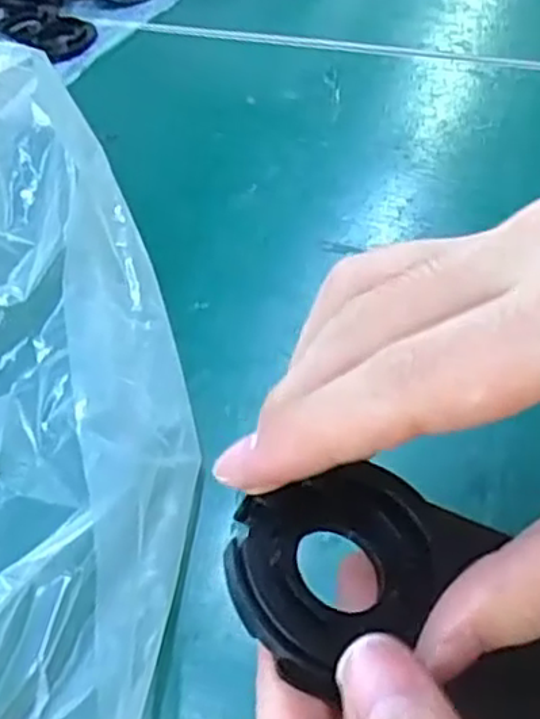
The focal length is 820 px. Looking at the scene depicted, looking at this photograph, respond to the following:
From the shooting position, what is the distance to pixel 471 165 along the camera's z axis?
0.351m

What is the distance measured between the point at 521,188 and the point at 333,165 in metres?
0.083

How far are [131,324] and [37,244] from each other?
6.3 cm

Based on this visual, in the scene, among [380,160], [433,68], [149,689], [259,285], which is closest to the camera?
[149,689]

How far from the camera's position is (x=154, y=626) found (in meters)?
0.243

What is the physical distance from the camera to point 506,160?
0.351m

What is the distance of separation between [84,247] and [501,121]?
0.198m

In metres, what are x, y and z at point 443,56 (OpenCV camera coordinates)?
(0.089, -0.156, 0.401)

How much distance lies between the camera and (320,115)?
382 millimetres

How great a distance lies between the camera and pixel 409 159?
13.99 inches

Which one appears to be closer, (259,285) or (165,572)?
(165,572)

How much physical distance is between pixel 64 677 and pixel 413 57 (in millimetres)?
319

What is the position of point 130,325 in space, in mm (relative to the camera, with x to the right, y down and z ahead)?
(-48, -13, 290)

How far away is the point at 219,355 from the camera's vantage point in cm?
30.3

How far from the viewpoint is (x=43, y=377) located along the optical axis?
0.981ft

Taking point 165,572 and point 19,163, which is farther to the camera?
point 19,163

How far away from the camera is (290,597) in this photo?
178 mm

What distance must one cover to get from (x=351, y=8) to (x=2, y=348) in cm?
27.8

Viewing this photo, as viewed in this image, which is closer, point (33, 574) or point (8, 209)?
point (33, 574)

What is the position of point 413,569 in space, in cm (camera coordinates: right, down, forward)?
(3.4, 4.9, 19.5)

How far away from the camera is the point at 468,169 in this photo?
34.9 cm

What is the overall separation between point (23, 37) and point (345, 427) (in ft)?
1.227

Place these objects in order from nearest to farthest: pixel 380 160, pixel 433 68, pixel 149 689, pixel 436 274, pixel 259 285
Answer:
pixel 436 274 < pixel 149 689 < pixel 259 285 < pixel 380 160 < pixel 433 68
